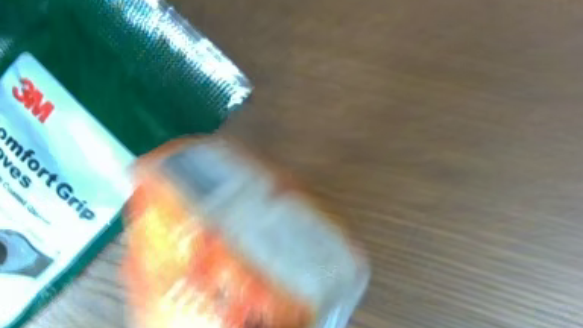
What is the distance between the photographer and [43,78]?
0.16 metres

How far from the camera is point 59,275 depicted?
177 mm

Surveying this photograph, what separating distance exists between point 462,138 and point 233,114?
0.07 meters

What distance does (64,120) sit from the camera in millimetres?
161

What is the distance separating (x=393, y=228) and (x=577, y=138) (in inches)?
2.12

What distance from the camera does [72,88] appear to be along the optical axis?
160mm

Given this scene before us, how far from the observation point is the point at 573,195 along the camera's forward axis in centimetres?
14.2

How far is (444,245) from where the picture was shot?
152 millimetres

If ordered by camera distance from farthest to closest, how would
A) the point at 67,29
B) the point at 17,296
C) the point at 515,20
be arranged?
the point at 17,296 > the point at 67,29 > the point at 515,20

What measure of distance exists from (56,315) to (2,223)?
45 mm

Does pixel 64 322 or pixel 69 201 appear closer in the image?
pixel 69 201

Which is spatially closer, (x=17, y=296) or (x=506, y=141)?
(x=506, y=141)

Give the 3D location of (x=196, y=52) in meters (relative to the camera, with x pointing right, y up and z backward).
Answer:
(-0.030, 0.035, -0.156)

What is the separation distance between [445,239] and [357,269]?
28 millimetres

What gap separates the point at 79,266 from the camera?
17.8 centimetres

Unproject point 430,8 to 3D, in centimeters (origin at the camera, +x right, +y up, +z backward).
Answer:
(3.7, 4.2, -14.2)

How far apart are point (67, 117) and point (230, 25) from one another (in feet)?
0.21

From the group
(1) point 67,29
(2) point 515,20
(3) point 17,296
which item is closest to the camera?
(2) point 515,20

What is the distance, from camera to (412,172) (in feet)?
0.49

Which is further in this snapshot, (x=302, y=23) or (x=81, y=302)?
(x=81, y=302)

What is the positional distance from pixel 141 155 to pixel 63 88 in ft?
0.12

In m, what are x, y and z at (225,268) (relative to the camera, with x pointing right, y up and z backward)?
(-0.017, -0.026, -0.123)

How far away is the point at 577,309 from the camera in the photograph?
0.481 feet
